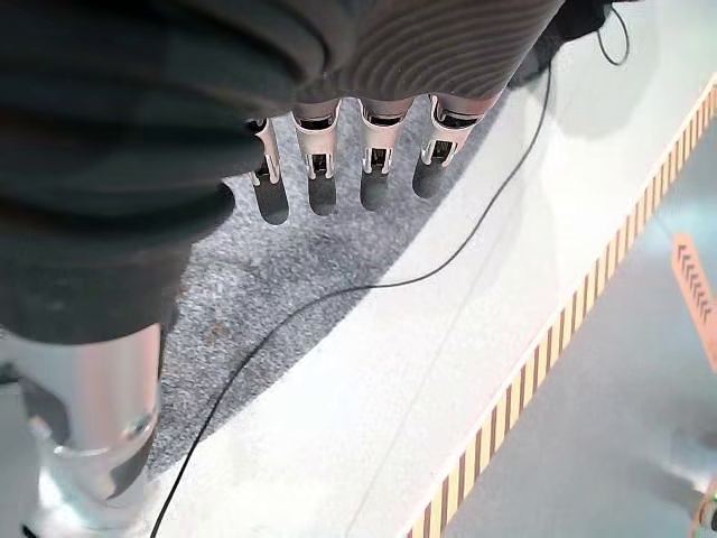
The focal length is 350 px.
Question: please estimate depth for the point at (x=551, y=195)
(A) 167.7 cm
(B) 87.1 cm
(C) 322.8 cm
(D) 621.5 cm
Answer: B

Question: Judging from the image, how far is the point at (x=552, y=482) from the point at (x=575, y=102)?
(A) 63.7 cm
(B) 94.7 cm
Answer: B

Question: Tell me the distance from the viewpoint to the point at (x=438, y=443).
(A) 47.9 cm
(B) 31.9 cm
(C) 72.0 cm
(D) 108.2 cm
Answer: C

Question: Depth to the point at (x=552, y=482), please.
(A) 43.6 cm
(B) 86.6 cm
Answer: B

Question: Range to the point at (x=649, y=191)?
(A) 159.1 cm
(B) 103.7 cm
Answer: B

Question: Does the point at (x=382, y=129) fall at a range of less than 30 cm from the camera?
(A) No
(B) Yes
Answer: B

